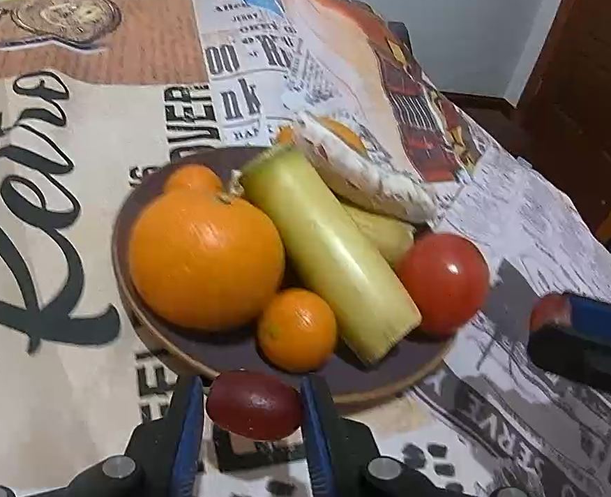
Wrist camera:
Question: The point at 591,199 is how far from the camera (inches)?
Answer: 67.2 in.

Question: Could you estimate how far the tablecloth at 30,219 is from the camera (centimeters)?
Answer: 21.6 cm.

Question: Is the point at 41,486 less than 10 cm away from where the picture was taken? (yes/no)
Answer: No.

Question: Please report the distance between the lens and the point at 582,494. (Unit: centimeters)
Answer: 17.7 cm.

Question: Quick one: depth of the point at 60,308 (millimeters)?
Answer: 182 mm.

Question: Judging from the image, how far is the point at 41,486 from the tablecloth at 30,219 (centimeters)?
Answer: 15.6 cm.

